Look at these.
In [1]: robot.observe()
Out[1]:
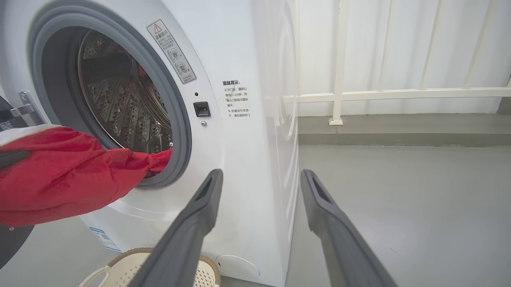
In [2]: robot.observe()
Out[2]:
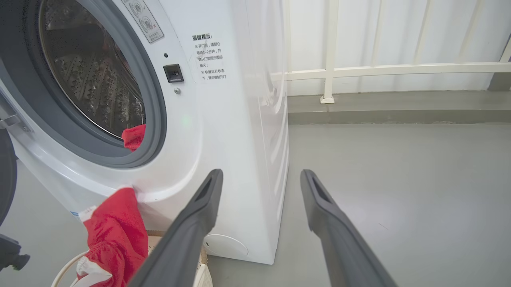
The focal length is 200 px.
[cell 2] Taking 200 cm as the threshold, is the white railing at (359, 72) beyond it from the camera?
No
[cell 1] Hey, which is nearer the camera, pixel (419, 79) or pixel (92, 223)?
Pixel (92, 223)
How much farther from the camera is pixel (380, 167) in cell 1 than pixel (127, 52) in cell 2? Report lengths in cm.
63.3 cm
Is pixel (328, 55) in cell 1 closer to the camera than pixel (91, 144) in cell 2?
No
